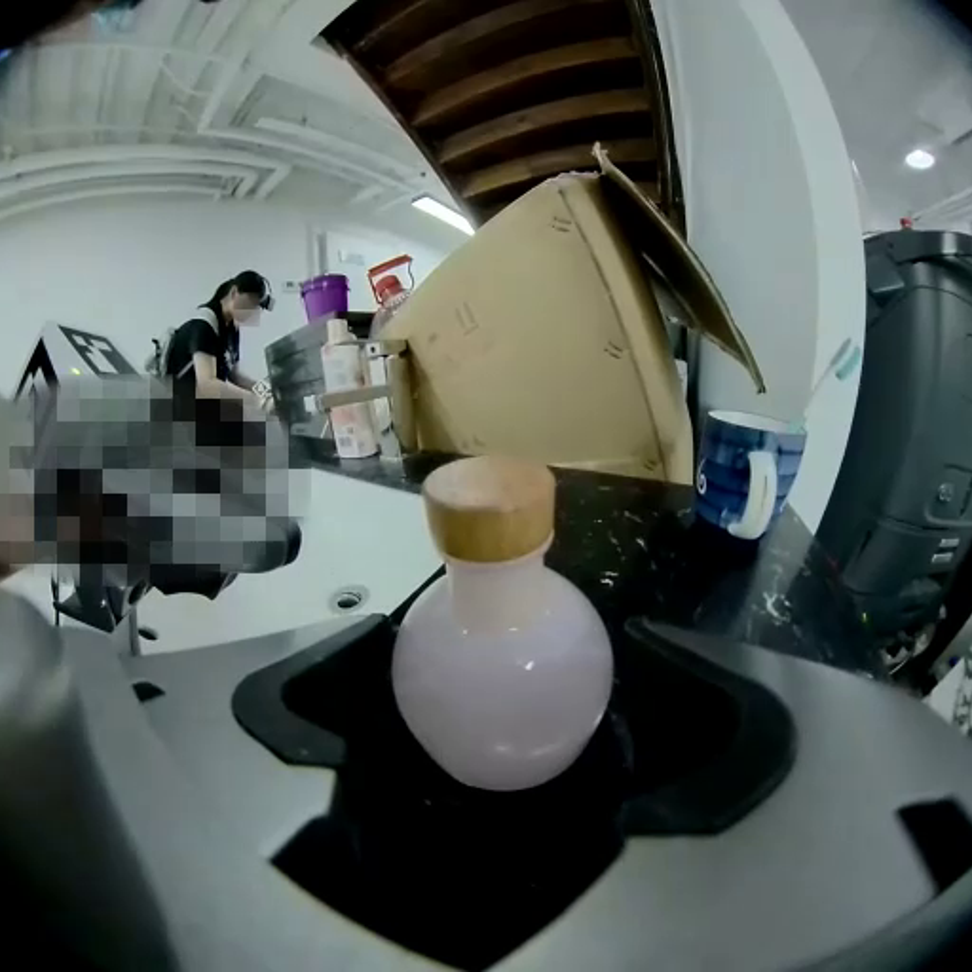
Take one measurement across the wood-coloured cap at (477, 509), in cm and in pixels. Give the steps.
Real size ≈ 2.4 cm
Edges: (424, 509), (553, 509)
Apparent size = 553 - 424 = 129 px
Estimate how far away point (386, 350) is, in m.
0.345
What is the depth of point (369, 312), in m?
0.672
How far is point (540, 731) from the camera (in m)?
0.053
